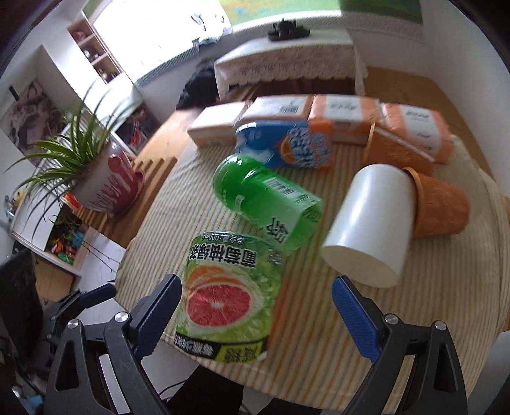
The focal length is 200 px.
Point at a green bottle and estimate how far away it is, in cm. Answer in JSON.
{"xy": [287, 214], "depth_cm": 16.3}
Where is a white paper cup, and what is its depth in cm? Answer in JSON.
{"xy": [367, 241], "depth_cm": 11.8}
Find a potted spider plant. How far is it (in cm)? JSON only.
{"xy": [98, 163], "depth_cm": 27.2}
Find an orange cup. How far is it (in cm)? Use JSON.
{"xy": [386, 147], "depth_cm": 16.2}
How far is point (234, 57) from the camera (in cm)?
72.2
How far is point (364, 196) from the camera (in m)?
0.142
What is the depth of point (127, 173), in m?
0.353
